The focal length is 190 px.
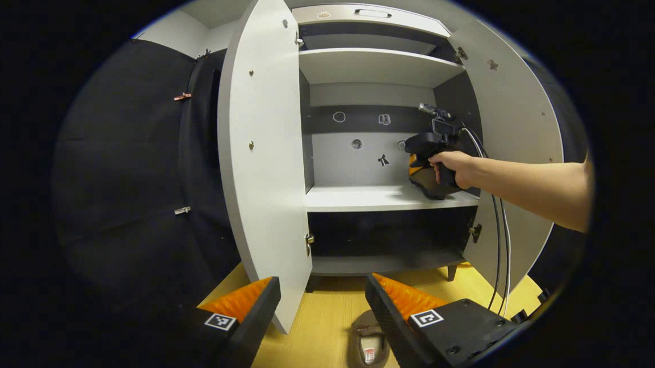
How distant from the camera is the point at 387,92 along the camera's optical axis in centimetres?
58.1

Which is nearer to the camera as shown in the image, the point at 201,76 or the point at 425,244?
the point at 425,244

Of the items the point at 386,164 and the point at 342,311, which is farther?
the point at 386,164

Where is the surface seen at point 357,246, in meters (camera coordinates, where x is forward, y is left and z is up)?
(0.545, -0.098, -0.226)

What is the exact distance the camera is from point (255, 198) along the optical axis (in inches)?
6.93

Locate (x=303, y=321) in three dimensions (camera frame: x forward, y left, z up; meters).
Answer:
(0.345, 0.058, -0.413)

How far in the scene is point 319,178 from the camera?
67.0cm

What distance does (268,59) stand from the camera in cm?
18.8

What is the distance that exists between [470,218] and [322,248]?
46.8 cm

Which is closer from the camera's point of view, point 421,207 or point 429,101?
point 421,207

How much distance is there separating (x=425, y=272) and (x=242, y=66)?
0.758m

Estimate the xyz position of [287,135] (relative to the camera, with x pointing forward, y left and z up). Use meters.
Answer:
(0.285, 0.065, 0.091)

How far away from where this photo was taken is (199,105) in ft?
2.335

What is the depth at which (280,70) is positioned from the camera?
236 millimetres

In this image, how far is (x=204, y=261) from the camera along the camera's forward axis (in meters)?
0.764

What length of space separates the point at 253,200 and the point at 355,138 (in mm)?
536

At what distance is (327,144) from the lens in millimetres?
645

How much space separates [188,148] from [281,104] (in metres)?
0.777

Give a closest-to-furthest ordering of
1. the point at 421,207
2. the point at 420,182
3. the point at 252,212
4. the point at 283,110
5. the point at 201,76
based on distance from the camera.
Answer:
the point at 252,212
the point at 283,110
the point at 421,207
the point at 420,182
the point at 201,76

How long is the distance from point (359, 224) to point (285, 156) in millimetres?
497

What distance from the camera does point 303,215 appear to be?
38.5 centimetres

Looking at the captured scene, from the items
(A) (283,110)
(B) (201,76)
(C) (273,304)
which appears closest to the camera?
(C) (273,304)

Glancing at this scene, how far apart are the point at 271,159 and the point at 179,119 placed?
0.887 meters
